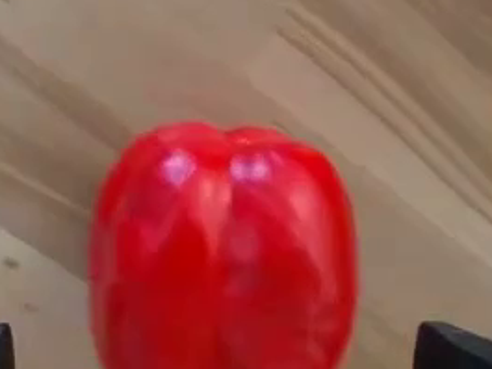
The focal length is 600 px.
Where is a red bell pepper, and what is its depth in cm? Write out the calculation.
Position in the image: (225, 273)
Edges: (90, 276), (355, 276)
Apparent size = 355 − 90 = 265 px
Physical size ≈ 7.0 cm
Distance from the camera = focal length × physical size ÷ apparent size = 600 × 7.0 ÷ 265 = 15.8 cm
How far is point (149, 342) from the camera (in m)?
0.15
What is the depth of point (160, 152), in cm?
15.4
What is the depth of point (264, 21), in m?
0.19
